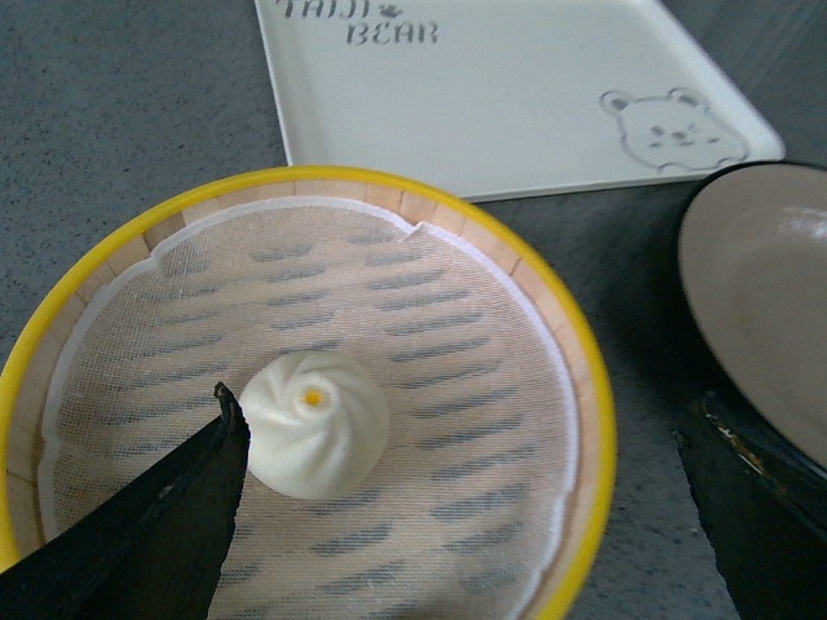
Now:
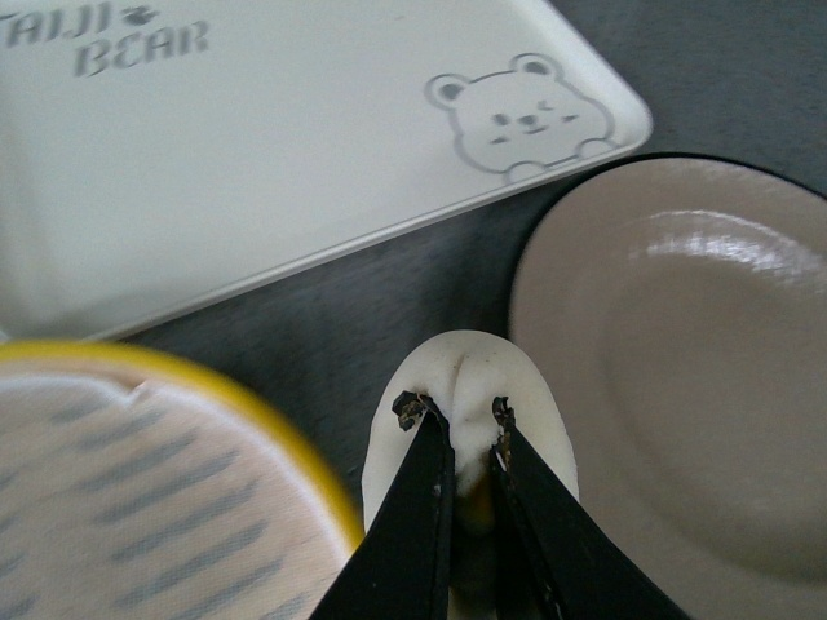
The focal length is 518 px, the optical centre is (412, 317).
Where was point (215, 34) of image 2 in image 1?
[443, 32]
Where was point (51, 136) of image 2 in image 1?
[327, 79]
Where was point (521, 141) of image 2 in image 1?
[673, 149]
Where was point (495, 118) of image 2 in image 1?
[653, 129]
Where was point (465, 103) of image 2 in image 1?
[630, 115]
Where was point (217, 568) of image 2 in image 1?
[453, 354]
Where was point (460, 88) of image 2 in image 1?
[626, 103]
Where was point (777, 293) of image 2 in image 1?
out of view
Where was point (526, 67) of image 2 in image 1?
[679, 98]
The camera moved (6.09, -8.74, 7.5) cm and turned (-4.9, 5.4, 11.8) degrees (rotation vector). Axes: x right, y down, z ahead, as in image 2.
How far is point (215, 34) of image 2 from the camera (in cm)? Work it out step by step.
In image 1: (443, 32)
Lens distortion: small
Without the rotation = (443, 32) rotated by (4.9, -5.4, -11.8) degrees = (328, -25)
Disparity in x = 328 - 215 = 113 px
Pixels from centre = 328 - 412 = -84 px
Depth = (focal length · move right - pixels from centre · move ahead) / disparity = (518 · 6.09 - (-84) · 7.5) / 113 = (3154.62 - (-630)) / 113 = 3784.62 / 113 = 33.5 cm
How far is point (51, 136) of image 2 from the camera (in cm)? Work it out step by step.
In image 1: (327, 79)
Lens distortion: small
Without the rotation = (327, 79) rotated by (4.9, -5.4, -11.8) degrees = (216, 46)
Disparity in x = 216 - 51 = 165 px
Pixels from centre = 216 - 412 = -196 px
Depth = (focal length · move right - pixels from centre · move ahead) / disparity = (518 · 6.09 - (-196) · 7.5) / 165 = (3154.62 - (-1470)) / 165 = 4624.62 / 165 = 28.0 cm
